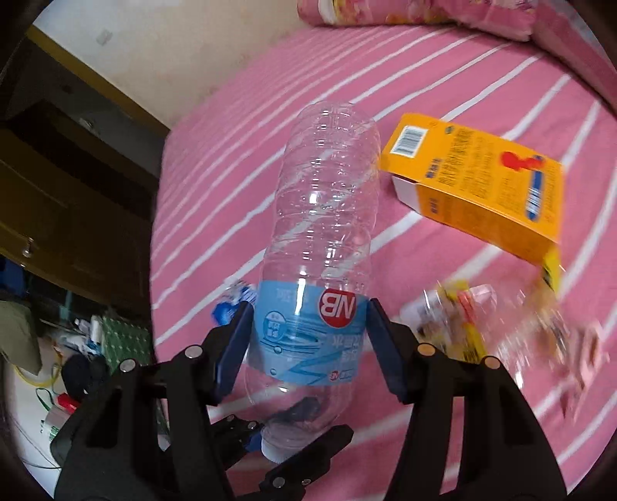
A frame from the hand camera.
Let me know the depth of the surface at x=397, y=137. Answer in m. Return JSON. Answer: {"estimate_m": 0.169}
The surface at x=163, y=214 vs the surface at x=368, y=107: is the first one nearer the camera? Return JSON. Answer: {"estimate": false}
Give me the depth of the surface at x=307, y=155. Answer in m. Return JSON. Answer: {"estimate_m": 0.119}
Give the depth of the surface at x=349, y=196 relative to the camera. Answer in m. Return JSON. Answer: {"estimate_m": 0.112}
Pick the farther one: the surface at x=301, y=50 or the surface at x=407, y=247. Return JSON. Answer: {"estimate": "surface at x=301, y=50"}
